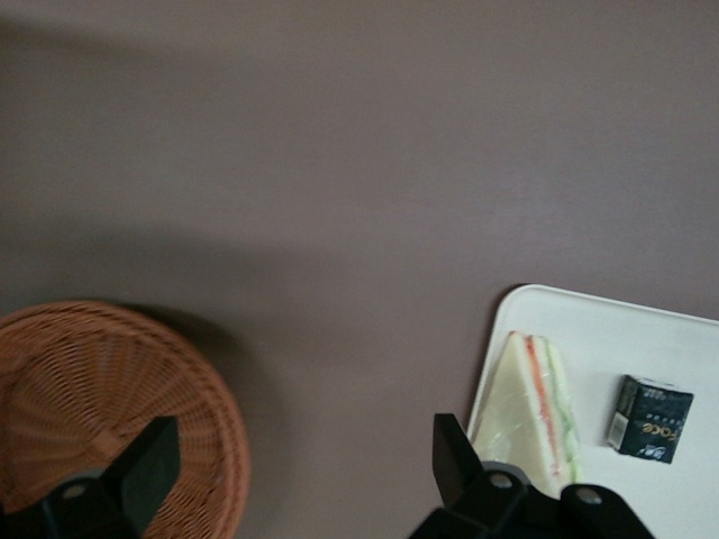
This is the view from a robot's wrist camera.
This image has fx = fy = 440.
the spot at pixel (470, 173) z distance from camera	16.2 inches
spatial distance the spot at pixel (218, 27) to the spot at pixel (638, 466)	23.4 inches
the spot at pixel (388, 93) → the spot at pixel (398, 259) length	6.1 inches
